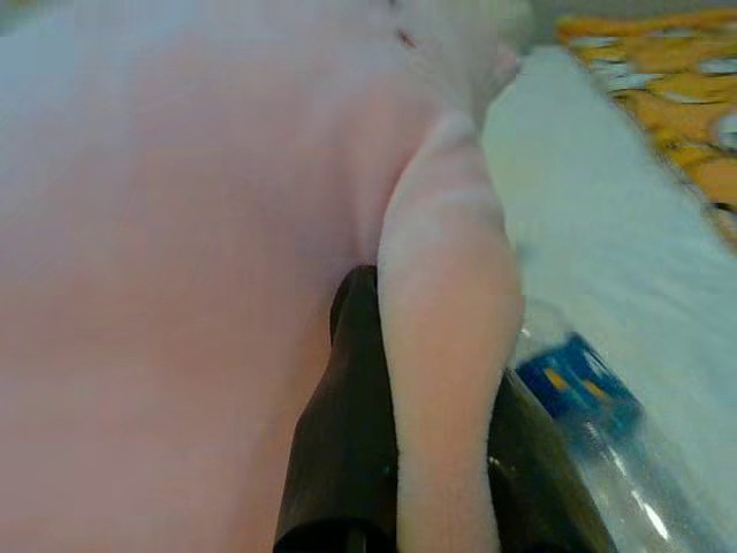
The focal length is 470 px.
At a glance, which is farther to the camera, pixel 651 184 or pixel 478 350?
pixel 651 184

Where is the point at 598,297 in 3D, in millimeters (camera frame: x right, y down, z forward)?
(179, 19, 363)

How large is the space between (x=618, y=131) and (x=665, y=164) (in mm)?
114

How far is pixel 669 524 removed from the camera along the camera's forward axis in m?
0.218

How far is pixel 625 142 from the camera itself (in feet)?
2.009

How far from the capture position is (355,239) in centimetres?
10.5

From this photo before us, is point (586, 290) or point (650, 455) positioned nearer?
point (650, 455)

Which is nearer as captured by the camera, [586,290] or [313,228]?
[313,228]

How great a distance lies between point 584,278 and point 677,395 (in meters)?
0.126

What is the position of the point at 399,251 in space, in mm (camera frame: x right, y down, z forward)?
(5, -4, 80)

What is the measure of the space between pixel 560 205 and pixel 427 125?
424 millimetres

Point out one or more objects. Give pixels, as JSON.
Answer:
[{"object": "clear plastic bottle", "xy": [576, 392]}]

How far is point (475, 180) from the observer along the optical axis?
9.7 centimetres

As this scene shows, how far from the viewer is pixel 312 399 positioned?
0.065 metres

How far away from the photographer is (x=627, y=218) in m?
0.460

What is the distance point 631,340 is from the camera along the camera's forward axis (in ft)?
1.059

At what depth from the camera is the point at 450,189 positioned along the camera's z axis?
0.093m

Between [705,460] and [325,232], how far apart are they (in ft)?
0.833
